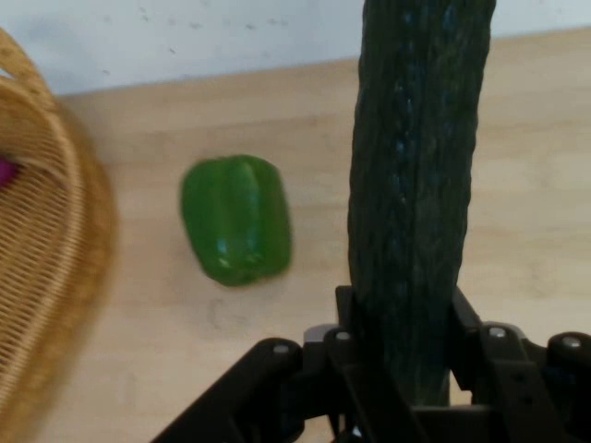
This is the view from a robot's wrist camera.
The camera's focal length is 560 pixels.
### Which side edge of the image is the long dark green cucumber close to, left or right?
right

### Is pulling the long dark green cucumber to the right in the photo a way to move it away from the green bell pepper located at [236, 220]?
yes

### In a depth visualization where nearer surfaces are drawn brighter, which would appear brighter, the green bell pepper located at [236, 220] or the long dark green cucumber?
the long dark green cucumber

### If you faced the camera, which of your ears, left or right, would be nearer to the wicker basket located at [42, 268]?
right

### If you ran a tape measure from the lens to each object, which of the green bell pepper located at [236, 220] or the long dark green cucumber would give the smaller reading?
the long dark green cucumber

